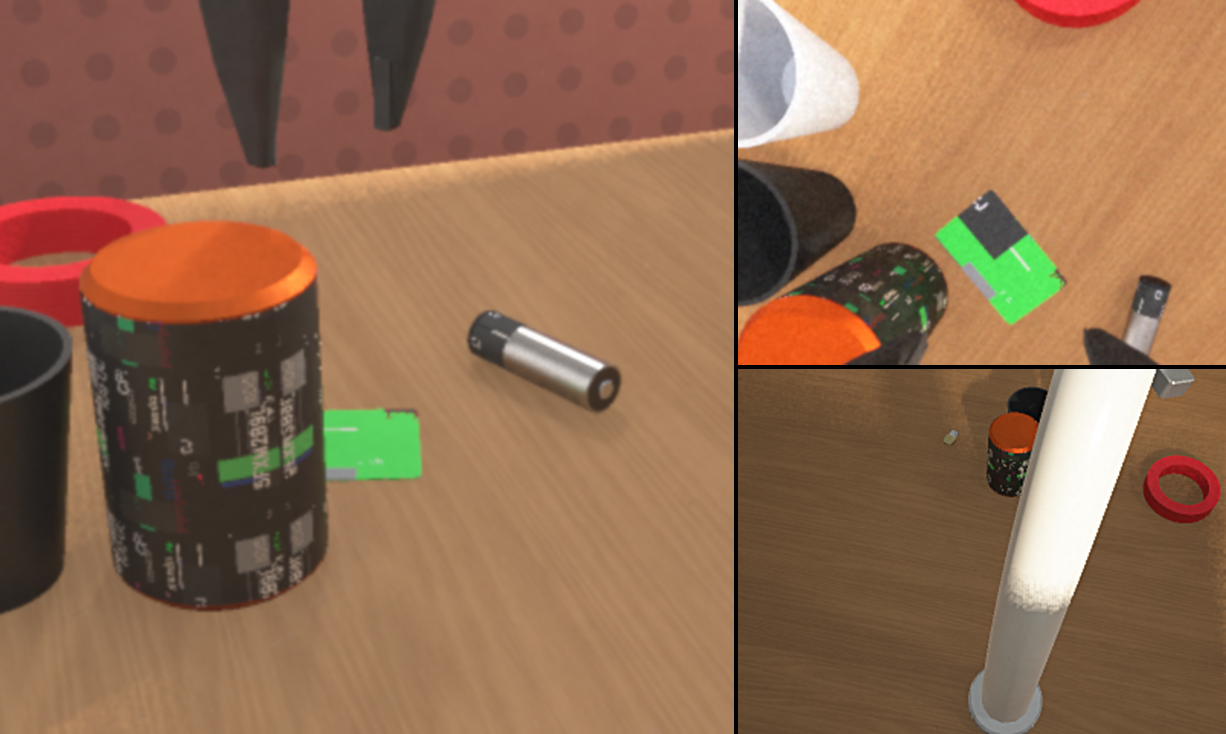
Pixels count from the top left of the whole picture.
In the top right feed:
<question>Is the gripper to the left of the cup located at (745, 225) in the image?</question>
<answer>No.</answer>
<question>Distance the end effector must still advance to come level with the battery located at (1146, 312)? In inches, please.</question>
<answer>3.5 inches.</answer>
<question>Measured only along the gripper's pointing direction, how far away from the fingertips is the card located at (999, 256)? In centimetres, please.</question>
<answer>11.6 centimetres.</answer>
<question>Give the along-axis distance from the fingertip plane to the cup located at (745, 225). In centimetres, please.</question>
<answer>9.6 centimetres.</answer>
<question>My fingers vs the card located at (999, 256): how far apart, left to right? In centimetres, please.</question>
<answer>Left 1.0 centimetres.</answer>
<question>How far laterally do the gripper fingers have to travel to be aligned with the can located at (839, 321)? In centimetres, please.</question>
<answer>Left 7.4 centimetres.</answer>
